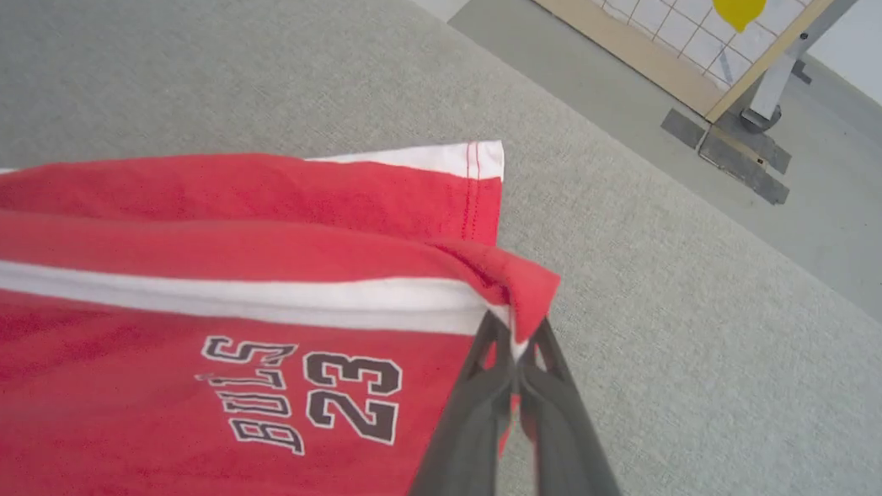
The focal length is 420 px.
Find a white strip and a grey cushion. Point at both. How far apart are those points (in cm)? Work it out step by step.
White strip: at (472, 162), depth ≈ 21.5 cm
Grey cushion: at (816, 466), depth ≈ 22.1 cm
Offset in the image plane ≈ 24.6 cm
Depth offset = 22.1 - 21.5 = 0.6 cm
Straight-line distance = √(offset in the image plane² + depth offset²) = √(24.6² + 0.6²) = 24.6 cm
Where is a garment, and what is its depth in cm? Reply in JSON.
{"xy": [225, 303], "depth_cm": 11.6}
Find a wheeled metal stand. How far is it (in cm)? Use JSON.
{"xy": [476, 424], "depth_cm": 7.1}
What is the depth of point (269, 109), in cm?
22.2
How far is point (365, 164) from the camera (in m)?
0.20
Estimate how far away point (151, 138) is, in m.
0.20
